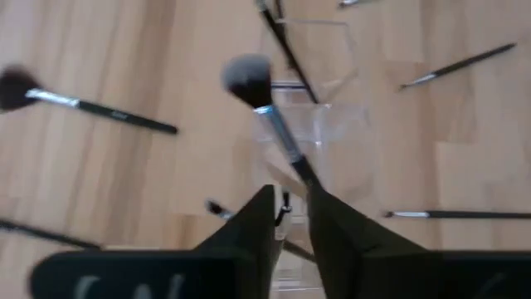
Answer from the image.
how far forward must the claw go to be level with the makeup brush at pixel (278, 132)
roughly 3.6 cm
